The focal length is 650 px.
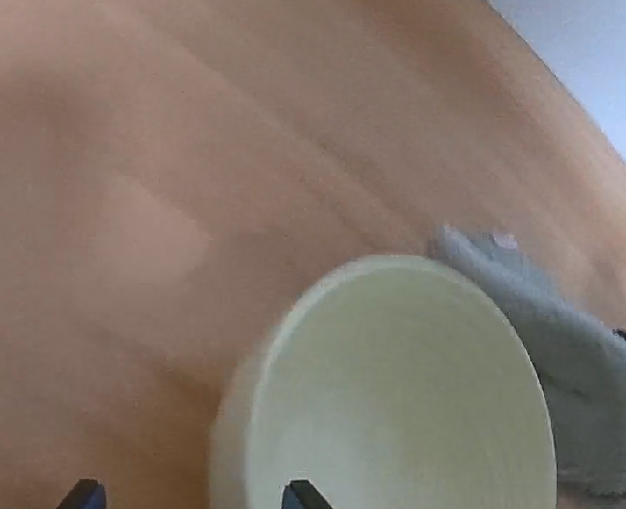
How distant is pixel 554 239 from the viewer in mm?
337

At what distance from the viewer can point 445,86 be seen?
0.32 meters

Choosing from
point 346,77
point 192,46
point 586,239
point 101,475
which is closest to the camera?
point 101,475

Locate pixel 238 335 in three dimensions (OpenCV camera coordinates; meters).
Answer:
(-0.023, 0.025, 0.200)

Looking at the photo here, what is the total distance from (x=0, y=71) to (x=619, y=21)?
0.38m

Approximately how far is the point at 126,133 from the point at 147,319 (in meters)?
0.06

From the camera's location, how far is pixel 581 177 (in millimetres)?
380

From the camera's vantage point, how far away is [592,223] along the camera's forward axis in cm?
37.2

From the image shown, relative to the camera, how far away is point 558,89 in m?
0.40

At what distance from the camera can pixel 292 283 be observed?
8.65 inches

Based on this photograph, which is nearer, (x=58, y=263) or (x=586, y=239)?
(x=58, y=263)

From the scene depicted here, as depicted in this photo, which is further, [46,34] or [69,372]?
[46,34]

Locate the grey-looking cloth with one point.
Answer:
(598, 402)

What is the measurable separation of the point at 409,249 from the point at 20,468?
16.8 cm

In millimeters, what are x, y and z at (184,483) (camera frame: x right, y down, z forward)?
(-35, 64, 173)

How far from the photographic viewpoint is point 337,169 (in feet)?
0.82

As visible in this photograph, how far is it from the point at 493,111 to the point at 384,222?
0.12m

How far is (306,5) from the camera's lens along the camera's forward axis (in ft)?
0.89

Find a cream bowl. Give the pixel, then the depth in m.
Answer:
[387, 412], 0.184 m
